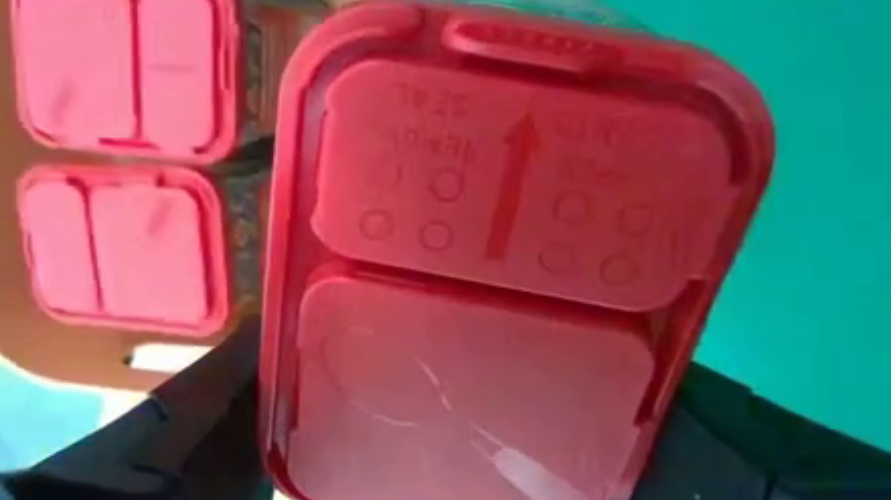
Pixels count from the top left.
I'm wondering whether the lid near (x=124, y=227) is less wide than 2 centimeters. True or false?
False
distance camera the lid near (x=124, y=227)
6.1 inches
